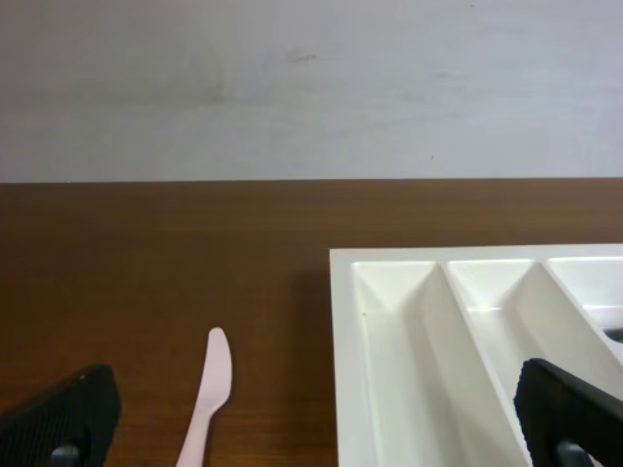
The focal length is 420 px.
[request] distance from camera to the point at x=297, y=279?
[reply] about 40.9 cm
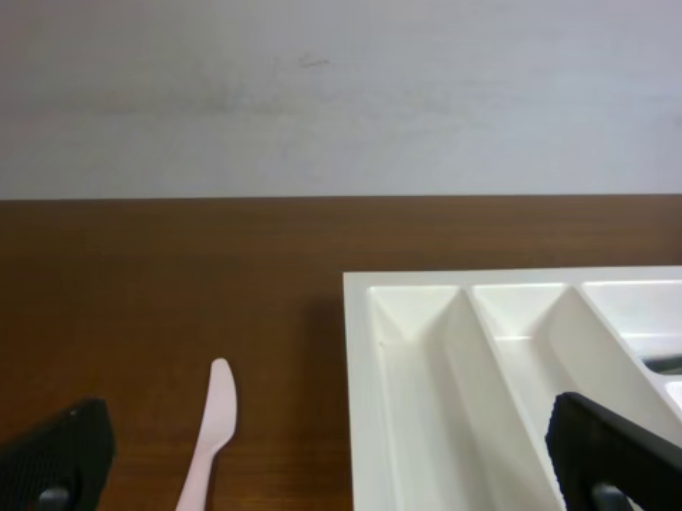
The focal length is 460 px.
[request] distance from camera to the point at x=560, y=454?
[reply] about 9.2 cm
